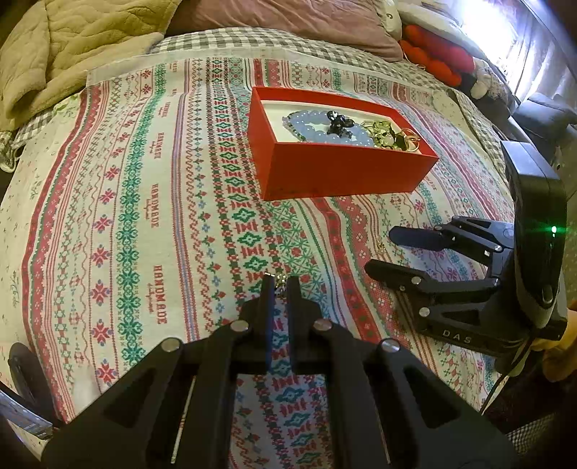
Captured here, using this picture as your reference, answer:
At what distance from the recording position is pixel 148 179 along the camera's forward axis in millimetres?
163

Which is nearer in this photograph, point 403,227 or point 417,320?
point 417,320

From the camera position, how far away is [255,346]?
0.070 metres

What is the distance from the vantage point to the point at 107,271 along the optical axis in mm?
121

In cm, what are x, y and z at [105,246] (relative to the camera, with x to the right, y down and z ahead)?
(-13.0, 1.5, 12.9)

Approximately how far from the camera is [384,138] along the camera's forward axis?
20.1 centimetres

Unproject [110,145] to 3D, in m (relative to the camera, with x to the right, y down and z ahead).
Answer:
(-0.185, -0.090, 0.180)

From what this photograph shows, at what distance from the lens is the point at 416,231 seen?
166 millimetres

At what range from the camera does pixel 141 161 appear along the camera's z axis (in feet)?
0.557

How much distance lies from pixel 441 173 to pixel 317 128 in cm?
21.6

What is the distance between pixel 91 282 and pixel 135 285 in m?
0.040

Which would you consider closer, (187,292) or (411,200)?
(187,292)

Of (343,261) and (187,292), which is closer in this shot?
(187,292)

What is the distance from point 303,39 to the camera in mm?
392

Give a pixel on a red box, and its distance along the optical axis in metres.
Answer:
[346, 177], 0.174 metres

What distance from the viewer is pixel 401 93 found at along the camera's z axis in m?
0.385

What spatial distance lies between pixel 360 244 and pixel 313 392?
116 mm

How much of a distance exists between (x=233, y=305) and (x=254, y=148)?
131mm
